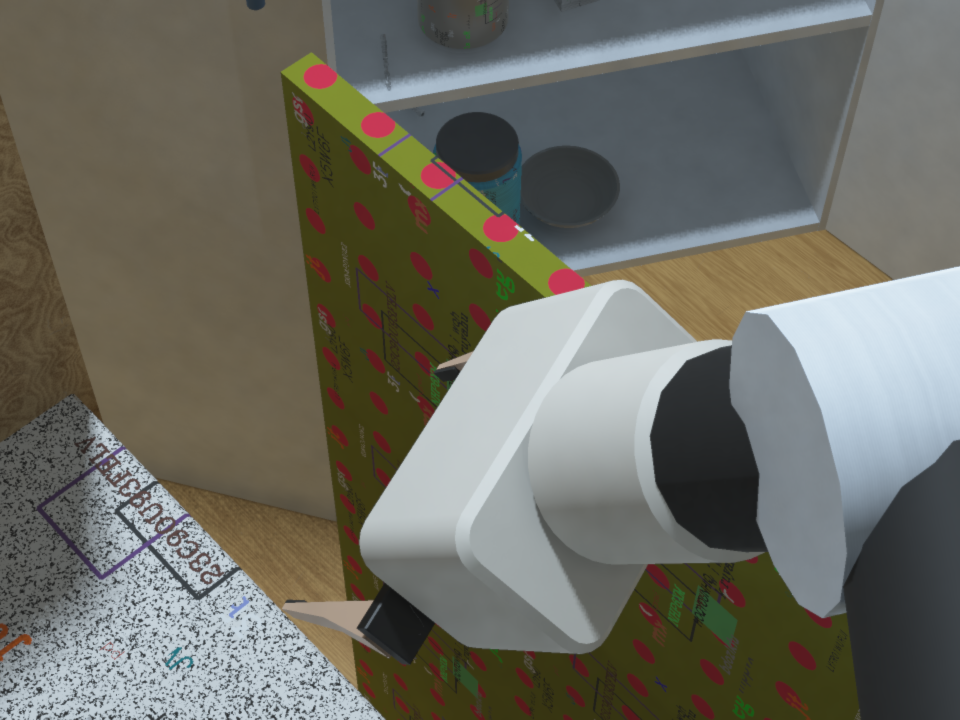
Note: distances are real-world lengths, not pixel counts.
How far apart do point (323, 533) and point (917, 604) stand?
1296 millimetres

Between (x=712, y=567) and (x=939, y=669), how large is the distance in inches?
20.78

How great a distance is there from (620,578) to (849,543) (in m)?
0.143

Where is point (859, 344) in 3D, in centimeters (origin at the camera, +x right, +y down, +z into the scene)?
(7.5, -0.3, 35.3)

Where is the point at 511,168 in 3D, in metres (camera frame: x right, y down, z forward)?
(0.029, -0.176, 1.650)

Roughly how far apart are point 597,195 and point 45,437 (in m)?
0.991

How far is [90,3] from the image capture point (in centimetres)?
112.7

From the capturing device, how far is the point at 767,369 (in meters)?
0.372

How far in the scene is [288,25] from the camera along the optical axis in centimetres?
109.4

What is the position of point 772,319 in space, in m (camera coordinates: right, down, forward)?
(0.059, -0.008, 0.362)

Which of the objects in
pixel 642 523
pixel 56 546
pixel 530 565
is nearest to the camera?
pixel 642 523

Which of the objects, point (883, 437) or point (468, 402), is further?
point (468, 402)

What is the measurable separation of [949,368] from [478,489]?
15.2cm

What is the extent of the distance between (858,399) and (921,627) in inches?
1.82

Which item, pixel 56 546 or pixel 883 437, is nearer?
pixel 883 437

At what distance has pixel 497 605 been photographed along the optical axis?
0.474 metres

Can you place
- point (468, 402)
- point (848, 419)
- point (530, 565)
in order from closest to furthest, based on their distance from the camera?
point (848, 419)
point (530, 565)
point (468, 402)

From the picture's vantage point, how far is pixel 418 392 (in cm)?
100.0

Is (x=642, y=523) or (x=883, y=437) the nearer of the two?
(x=883, y=437)

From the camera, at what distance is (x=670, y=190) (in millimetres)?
1811

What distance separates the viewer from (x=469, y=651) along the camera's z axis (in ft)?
3.951

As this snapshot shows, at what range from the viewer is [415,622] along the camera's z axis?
1.699ft

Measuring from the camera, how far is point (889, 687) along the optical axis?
1.067 feet
